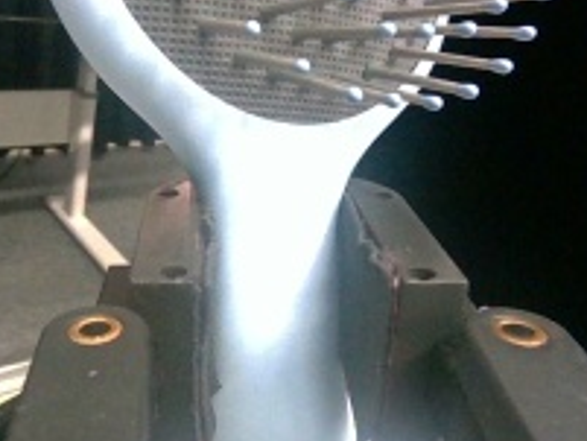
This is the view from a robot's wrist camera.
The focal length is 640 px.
Tell me which of the point at [89, 386] and the point at [235, 10] is more distant from the lens.
(1) the point at [235, 10] (2) the point at [89, 386]
Answer:
(1)
How long would a straight line from the point at [7, 121] to the point at [144, 162] be?
(1) 72 cm (2) 109 cm (3) 47 cm (4) 31 cm
Answer:
(1)
Quick one: depth of the point at [518, 328]?
(1) 16 cm (2) 7 cm
Answer:
(2)
At what distance from the camera does the point at [7, 121] appear?
(1) 106 cm (2) 237 cm (3) 158 cm (4) 354 cm
Answer:
(3)
